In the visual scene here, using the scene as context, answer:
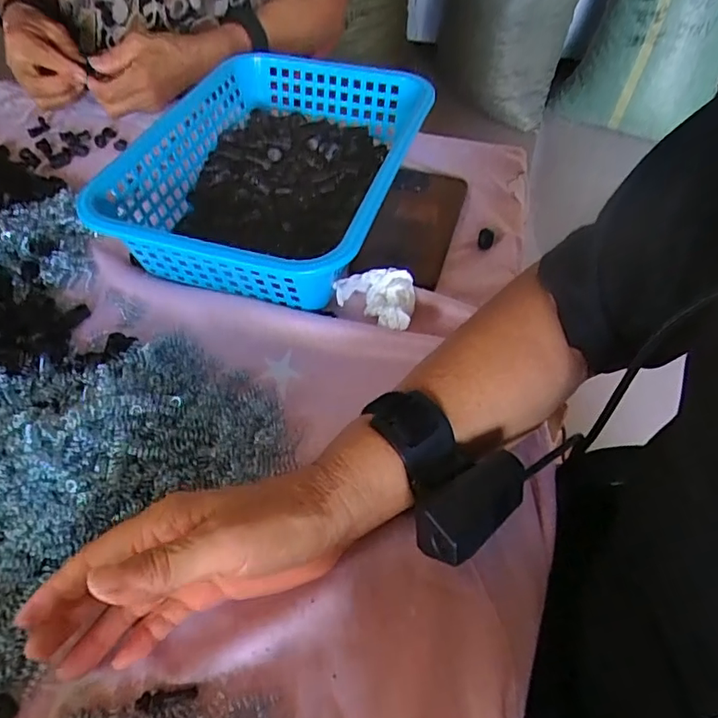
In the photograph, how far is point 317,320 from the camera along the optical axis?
411 mm

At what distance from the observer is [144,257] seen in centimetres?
42.3

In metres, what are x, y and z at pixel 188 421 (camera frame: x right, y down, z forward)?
(-0.113, 0.041, 0.348)

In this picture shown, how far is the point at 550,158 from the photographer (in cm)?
160.5

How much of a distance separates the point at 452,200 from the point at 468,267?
0.297 ft

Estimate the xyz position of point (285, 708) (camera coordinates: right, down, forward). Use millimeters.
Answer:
(-38, 178, 269)

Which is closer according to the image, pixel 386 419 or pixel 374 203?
pixel 386 419

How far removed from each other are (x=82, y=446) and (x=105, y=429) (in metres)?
0.02

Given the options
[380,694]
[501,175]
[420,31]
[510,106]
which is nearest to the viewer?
[380,694]

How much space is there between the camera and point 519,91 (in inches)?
60.89

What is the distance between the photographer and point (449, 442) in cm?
29.8

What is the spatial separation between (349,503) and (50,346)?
27.7cm

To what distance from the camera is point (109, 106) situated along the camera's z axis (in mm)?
596

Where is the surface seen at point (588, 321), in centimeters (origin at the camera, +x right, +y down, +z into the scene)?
(14.3, -2.4, 32.8)

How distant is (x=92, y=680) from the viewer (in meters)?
0.27

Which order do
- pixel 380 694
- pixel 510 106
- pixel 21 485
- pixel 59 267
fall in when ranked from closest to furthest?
pixel 380 694 → pixel 21 485 → pixel 59 267 → pixel 510 106

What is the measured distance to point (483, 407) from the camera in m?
0.32

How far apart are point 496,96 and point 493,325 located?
1446 mm

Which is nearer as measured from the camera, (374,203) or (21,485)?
(21,485)

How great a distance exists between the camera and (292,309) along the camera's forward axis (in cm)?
41.3

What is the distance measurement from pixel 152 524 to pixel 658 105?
64.19 inches

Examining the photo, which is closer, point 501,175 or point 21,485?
point 21,485

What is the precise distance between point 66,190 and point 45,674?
41.7 cm
